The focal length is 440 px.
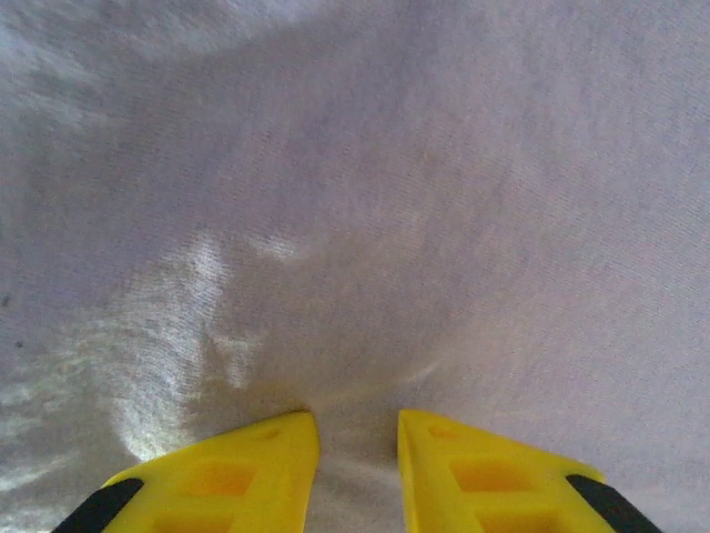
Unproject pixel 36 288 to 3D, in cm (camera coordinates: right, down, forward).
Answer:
(-5.2, 0.3, 7.2)

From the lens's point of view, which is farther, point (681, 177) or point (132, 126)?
point (681, 177)

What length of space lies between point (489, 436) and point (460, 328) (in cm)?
2.2

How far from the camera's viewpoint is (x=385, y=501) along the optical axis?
10.1cm

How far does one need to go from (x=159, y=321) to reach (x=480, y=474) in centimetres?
6.1

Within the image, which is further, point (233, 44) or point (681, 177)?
point (681, 177)

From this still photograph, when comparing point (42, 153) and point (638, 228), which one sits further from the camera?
point (638, 228)

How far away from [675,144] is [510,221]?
0.037m

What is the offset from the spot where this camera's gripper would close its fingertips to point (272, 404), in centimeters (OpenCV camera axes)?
(-1.6, -0.8, -0.6)

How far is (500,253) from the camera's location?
8.6 centimetres

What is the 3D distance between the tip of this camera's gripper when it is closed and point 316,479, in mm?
13

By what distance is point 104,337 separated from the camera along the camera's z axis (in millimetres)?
76

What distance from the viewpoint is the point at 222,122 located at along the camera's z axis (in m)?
0.069

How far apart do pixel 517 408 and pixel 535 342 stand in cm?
1.7

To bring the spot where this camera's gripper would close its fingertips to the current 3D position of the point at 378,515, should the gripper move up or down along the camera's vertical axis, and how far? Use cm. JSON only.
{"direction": "down", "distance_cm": 2.3}

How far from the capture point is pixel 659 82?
0.264 feet

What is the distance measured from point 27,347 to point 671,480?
0.157m

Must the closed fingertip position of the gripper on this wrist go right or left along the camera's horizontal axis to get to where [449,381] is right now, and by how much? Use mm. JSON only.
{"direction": "right", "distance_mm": 21}

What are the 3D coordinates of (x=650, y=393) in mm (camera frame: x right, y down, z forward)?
(75, 31, 106)

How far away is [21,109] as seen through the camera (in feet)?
0.207

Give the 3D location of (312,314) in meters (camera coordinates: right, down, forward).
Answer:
(-0.007, 0.009, 0.083)

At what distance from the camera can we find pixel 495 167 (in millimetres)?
80

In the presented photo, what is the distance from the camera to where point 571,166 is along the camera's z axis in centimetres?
8.3

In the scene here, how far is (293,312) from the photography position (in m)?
0.082
